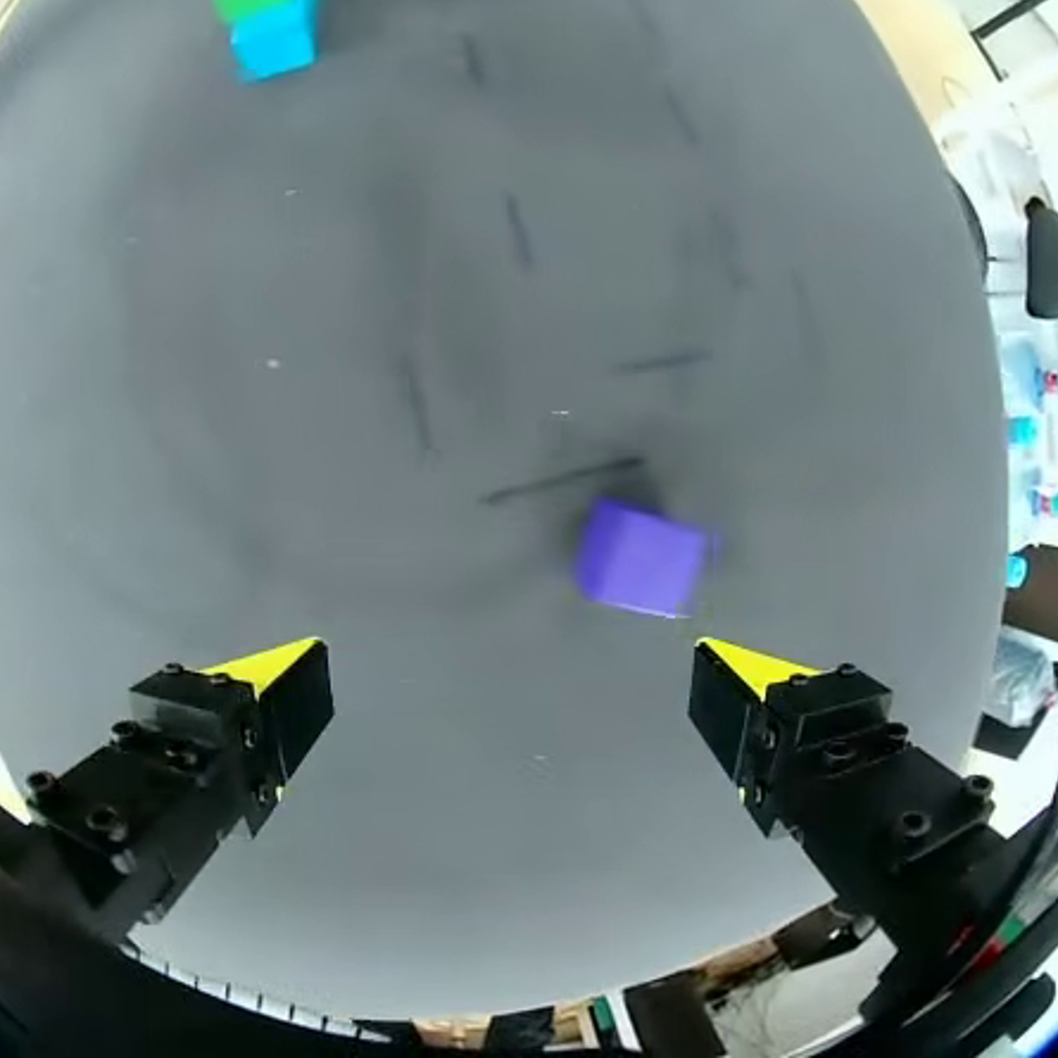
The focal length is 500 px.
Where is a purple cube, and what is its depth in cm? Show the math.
Location: (638, 559)
Edge pixels: (624, 608), (654, 517)
Apparent size = √((654 − 624)² + (608 − 517)²) = 96 px
Physical size ≈ 2.9 cm
Distance = focal length × physical size / apparent size = 500 × 2.9 / 96 = 15.1 cm
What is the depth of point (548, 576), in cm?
17.6
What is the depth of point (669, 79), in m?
0.169
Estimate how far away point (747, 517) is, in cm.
18.6
